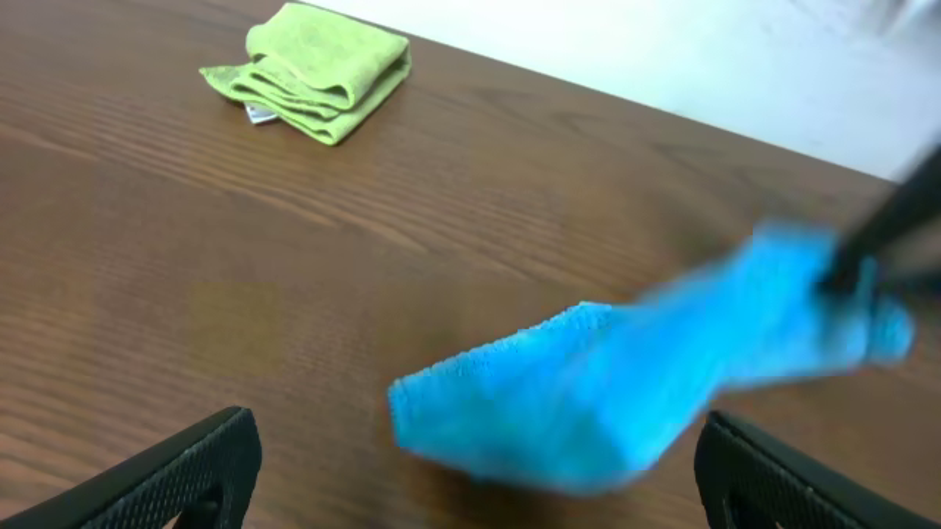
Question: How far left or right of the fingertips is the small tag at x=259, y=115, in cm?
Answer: left: 16.5 centimeters

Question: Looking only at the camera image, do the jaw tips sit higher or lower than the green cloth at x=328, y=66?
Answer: lower

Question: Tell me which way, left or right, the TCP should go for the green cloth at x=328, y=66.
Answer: left

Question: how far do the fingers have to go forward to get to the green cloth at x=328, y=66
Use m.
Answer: 0.350 meters

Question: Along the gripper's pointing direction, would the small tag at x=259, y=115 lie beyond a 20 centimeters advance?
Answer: yep

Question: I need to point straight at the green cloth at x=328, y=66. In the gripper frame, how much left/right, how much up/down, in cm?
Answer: left: 12.0 centimeters and up: 4.8 centimeters

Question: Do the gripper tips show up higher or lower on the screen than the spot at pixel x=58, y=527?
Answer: higher

